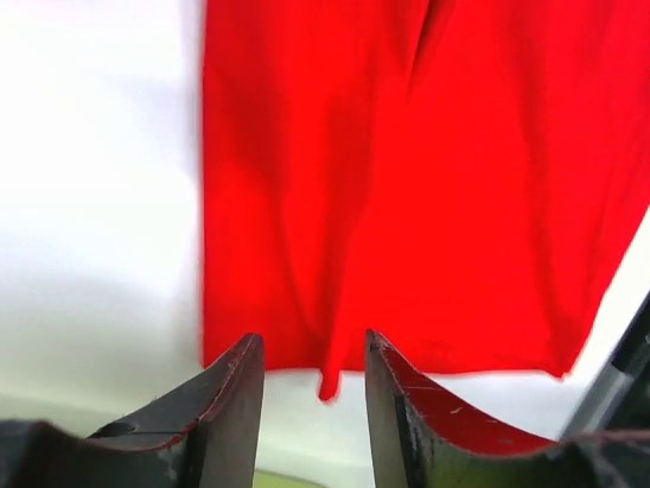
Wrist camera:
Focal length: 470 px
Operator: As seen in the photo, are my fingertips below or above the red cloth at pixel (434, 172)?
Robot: below
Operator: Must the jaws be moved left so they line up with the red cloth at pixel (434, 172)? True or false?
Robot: false
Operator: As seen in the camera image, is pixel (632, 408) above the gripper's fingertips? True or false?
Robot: false
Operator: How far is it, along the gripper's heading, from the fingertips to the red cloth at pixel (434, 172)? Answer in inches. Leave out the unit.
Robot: 3.9
